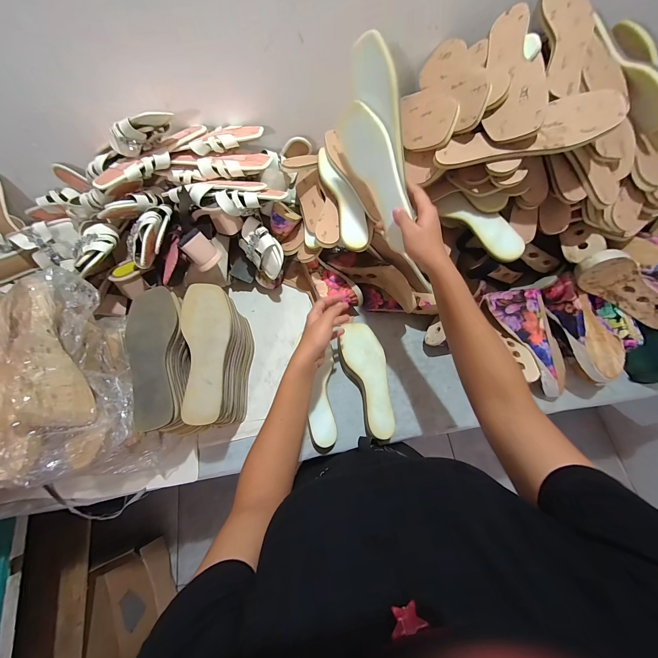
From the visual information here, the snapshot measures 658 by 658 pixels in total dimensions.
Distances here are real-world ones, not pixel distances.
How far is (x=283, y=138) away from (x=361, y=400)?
621mm

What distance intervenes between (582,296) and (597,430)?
1.191 m

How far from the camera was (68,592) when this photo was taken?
97.5cm

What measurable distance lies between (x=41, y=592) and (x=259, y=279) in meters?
1.268

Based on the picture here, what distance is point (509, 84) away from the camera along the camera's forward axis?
0.410 m

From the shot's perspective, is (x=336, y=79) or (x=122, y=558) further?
(x=122, y=558)

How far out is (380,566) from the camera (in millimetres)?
403

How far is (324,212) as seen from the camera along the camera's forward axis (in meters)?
0.563

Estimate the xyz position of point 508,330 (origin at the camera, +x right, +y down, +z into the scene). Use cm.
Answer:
(38.0, 0.3, 59.6)

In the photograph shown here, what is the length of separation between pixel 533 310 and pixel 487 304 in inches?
3.33

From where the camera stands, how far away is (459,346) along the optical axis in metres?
0.391

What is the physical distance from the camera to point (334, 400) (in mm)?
610

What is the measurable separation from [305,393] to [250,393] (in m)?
0.253

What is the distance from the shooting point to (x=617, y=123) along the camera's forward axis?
391 mm

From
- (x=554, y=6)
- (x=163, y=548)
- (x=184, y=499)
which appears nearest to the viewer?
(x=554, y=6)

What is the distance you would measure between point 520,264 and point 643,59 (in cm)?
35.8

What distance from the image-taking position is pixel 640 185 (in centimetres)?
49.0

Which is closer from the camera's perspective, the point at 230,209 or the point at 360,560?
the point at 360,560

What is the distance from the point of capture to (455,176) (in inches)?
19.51

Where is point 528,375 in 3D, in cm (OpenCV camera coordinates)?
(38.3, 8.9, 53.9)

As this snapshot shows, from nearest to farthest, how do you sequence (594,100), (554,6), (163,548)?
(594,100) < (554,6) < (163,548)

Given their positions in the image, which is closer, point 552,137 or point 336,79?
point 552,137

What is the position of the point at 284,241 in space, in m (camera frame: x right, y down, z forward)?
(-0.098, -0.194, 0.624)
